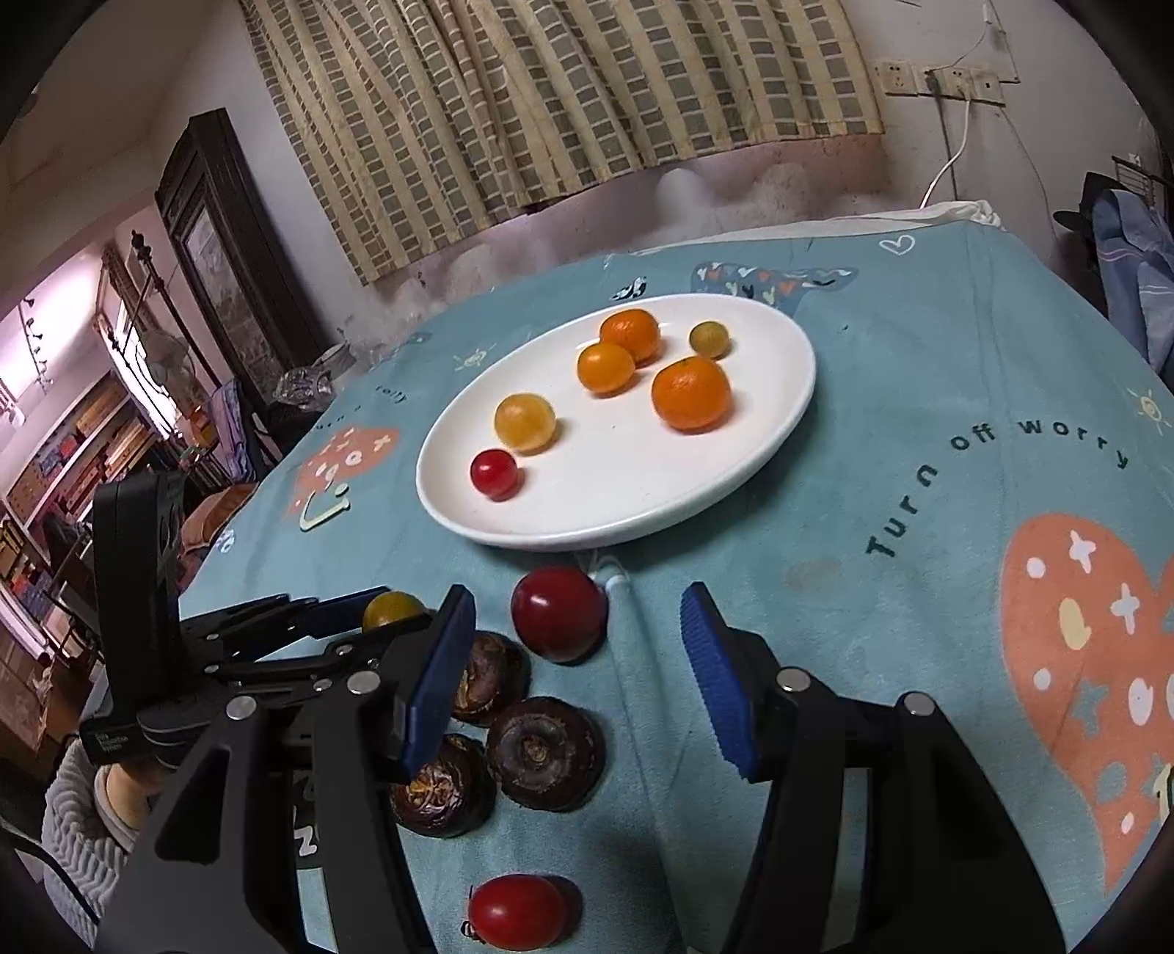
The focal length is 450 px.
### If the image were cropped to keep only x >= width / 2, would the yellow-orange tomato at [393, 608] be cut out?
A. yes
B. no
A. yes

### From the middle of the image, which direction, left or right, should a sideways sweep go so that it reaches the border having never met the teal printed cloth at [953, 514]?
A. right
B. left
B. left

### When the teal printed cloth at [953, 514] is dragged toward the photo's centre, which side of it trails, right or left?
A. right
B. left
A. right

